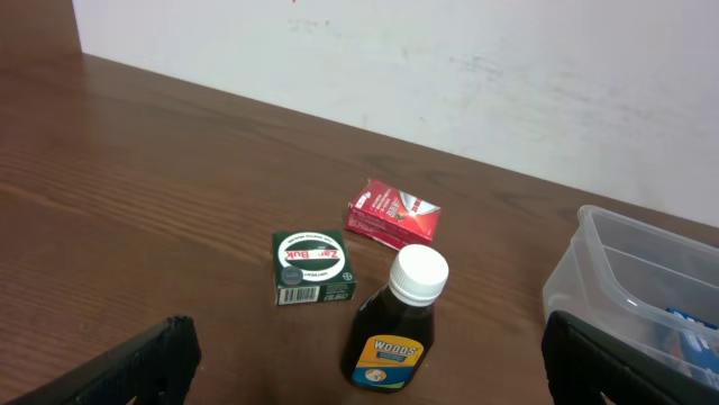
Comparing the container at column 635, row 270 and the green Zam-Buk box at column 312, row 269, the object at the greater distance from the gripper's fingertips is the container.
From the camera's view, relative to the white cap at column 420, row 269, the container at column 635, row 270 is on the right.
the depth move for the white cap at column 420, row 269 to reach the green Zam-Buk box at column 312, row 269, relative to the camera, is farther
